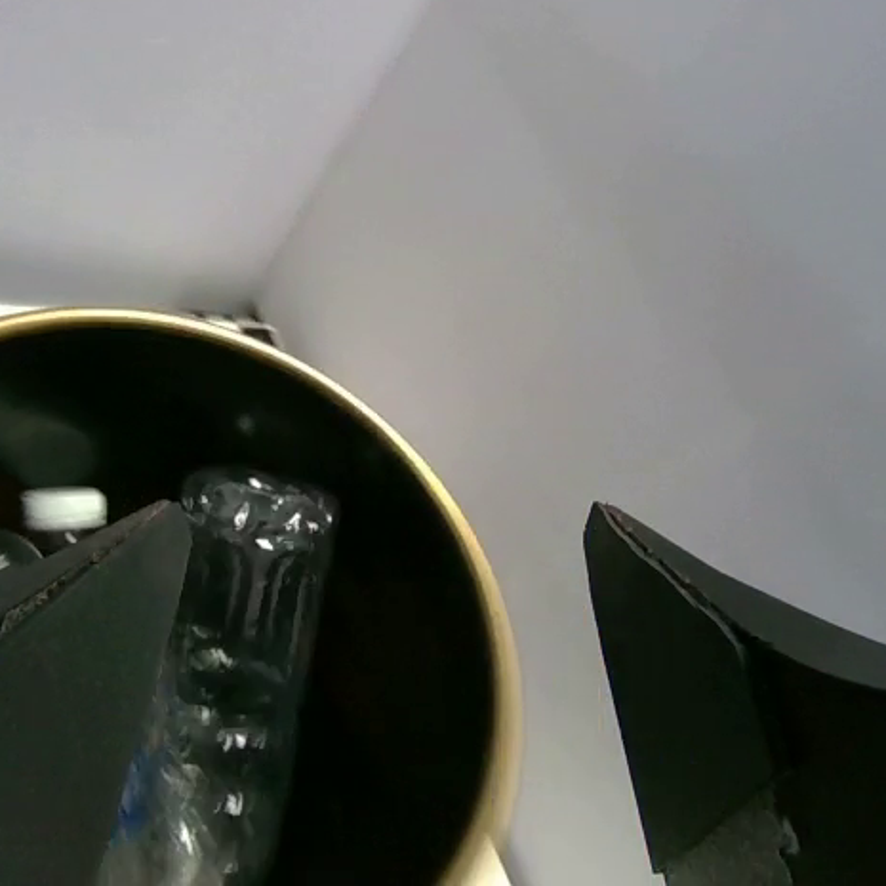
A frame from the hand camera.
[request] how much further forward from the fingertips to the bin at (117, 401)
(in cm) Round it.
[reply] 11 centimetres
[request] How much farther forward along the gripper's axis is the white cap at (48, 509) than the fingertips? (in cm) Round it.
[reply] 8 centimetres
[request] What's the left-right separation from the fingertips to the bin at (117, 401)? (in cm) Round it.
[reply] left: 11 centimetres
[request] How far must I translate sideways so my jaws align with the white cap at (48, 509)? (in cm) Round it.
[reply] left: 14 centimetres
